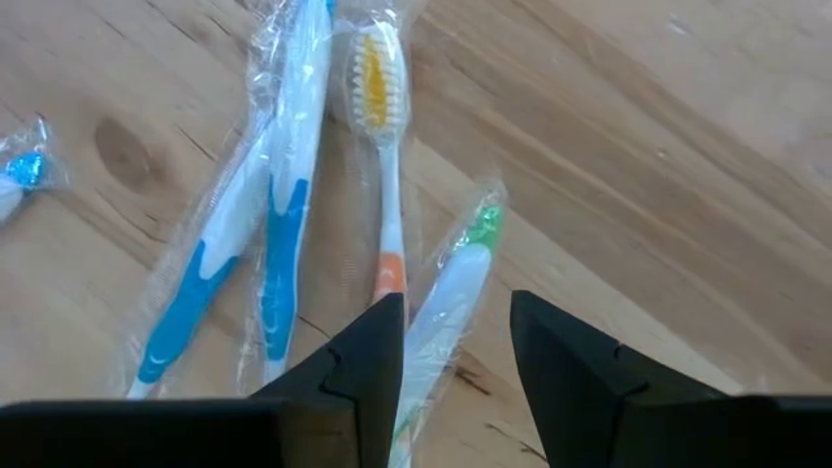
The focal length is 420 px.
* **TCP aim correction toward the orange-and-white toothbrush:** 0.02 metres to the left and 0.05 metres up
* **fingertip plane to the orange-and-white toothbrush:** 0.03 metres
